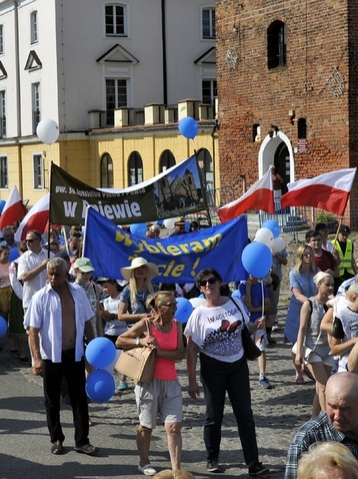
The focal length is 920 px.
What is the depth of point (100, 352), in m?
8.54
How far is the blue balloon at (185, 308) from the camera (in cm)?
1014.8
